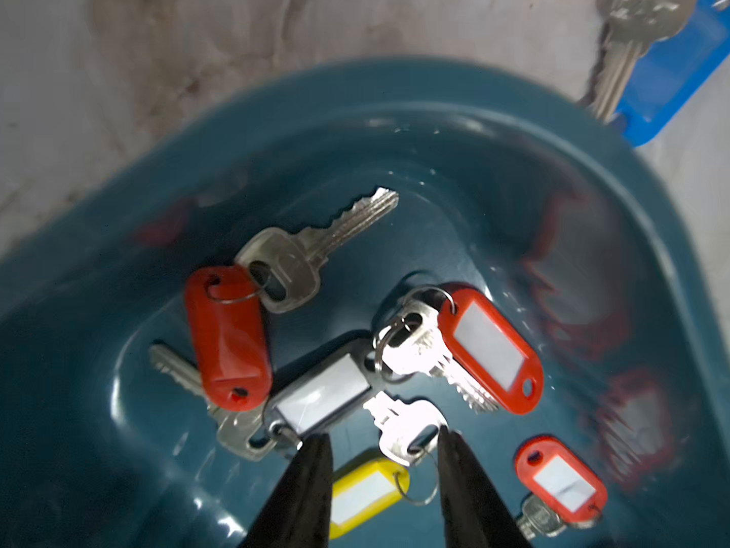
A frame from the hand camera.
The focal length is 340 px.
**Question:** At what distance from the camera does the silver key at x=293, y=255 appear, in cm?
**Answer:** Roughly 10 cm

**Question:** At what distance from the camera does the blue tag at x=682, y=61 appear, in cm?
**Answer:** Roughly 10 cm

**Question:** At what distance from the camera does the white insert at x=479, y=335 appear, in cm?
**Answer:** Roughly 12 cm

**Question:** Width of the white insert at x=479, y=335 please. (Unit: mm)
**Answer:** Roughly 13 mm

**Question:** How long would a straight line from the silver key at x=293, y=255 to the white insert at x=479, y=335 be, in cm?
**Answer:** Roughly 7 cm

